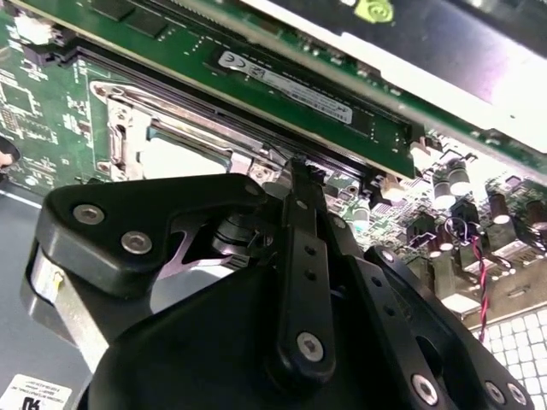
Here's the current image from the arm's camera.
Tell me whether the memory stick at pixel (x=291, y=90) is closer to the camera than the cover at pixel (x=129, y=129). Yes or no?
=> yes
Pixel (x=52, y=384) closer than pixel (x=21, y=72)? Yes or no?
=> no
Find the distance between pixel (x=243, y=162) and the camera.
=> I'd estimate 16.0 cm.
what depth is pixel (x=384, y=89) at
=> Roughly 5.1 cm.
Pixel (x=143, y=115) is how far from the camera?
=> The depth is 15.2 cm.
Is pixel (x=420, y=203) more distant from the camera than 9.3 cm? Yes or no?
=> yes
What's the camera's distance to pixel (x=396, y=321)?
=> Estimated at 8.0 cm.
